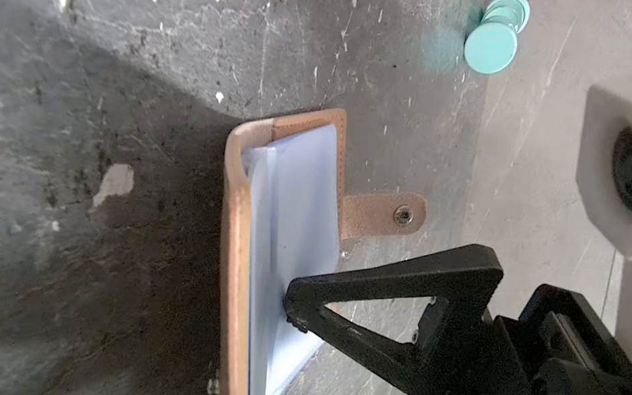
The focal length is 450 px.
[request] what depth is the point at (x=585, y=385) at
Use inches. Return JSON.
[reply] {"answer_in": 5}
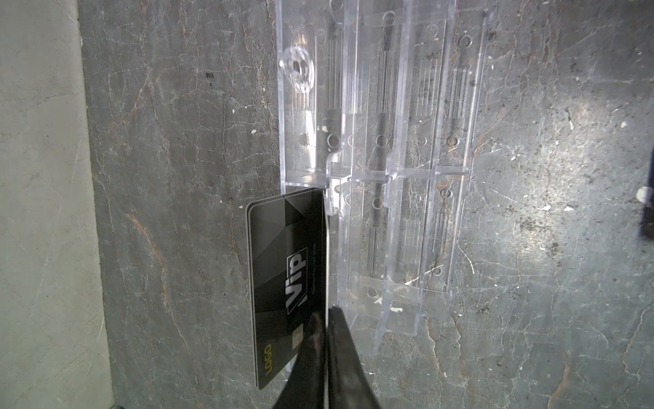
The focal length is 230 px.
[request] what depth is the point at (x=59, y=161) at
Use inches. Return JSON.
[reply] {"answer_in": 11}
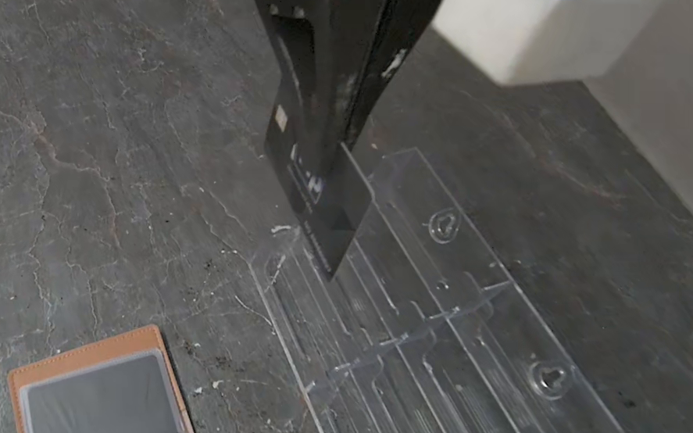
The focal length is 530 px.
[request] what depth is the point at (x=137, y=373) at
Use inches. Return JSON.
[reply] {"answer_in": 12}
